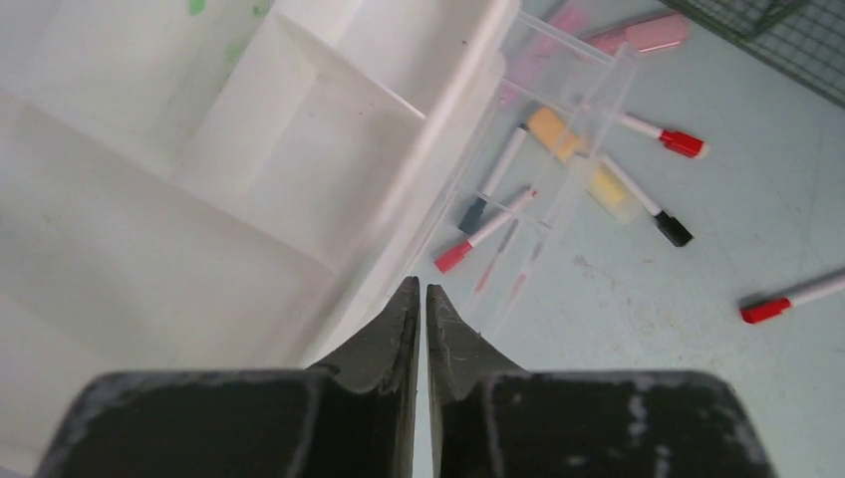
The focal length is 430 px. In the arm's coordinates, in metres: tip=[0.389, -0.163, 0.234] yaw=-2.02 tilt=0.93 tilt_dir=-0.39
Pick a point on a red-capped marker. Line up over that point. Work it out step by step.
Red-capped marker: at (449, 259)
Spot straight below the gripper: (444, 273)
Error right in the image ≈ 0.005 m
Error up in the image ≈ 0.012 m
Image right, in the arm's axes = (cos(yaw), sin(yaw)) = (cos(-2.02), sin(-2.02)) = (-0.434, -0.901)
Image up, in the arm's axes = (-sin(yaw), cos(yaw)) = (0.901, -0.434)
Move = error right * image right + error up * image up = 0.005 * (-0.434, -0.901) + 0.012 * (0.901, -0.434) = (0.009, -0.010) m
Goal = tip + move = (0.389, -0.163) + (0.009, -0.010) = (0.398, -0.173) m
Distance to move = sqrt(0.009^2 + (-0.010)^2) = 0.013 m
Lined up before the move (within 0.02 m)? 0.013 < 0.02, so yes
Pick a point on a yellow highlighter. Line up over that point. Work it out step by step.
Yellow highlighter: at (561, 141)
Spot straight below the gripper: (444, 273)
Error right in the image ≈ 0.097 m
Error up in the image ≈ 0.107 m
Image right, in the arm's axes = (cos(yaw), sin(yaw)) = (cos(-2.02), sin(-2.02)) = (-0.434, -0.901)
Image up, in the arm's axes = (-sin(yaw), cos(yaw)) = (0.901, -0.434)
Move = error right * image right + error up * image up = 0.097 * (-0.434, -0.901) + 0.107 * (0.901, -0.434) = (0.054, -0.134) m
Goal = tip + move = (0.389, -0.163) + (0.054, -0.134) = (0.443, -0.297) m
Distance to move = sqrt(0.054^2 + (-0.134)^2) = 0.144 m
Lined up before the move (within 0.02 m)? 0.144 >= 0.02, so no
